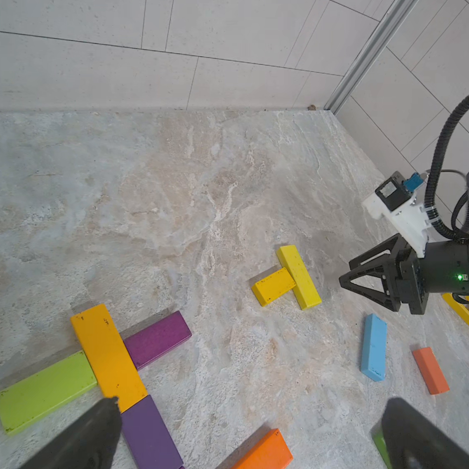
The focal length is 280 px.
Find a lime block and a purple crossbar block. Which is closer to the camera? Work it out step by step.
Lime block: at (44, 391), depth ~ 20.8 cm
Purple crossbar block: at (158, 339), depth ~ 26.1 cm
Compare the depths: 20.8 < 26.1
Closer: lime block
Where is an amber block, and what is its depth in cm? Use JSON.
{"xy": [106, 350], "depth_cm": 23.8}
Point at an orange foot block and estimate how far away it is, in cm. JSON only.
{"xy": [255, 460], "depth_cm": 24.8}
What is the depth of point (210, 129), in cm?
46.9
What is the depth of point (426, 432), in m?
0.074
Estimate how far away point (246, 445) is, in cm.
26.3
